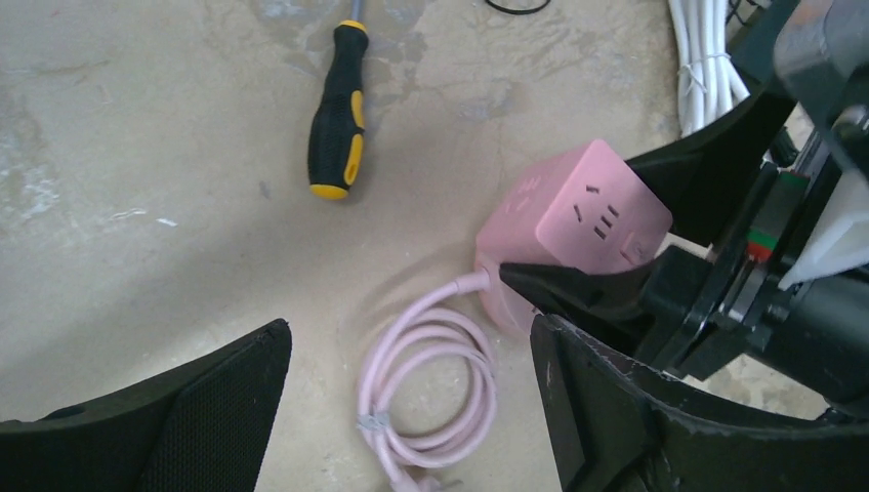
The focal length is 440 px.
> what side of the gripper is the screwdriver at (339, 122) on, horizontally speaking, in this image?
Left
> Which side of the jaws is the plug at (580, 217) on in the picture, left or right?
Right
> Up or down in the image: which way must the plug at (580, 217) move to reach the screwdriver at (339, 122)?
Up
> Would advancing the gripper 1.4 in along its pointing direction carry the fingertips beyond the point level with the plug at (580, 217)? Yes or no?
No
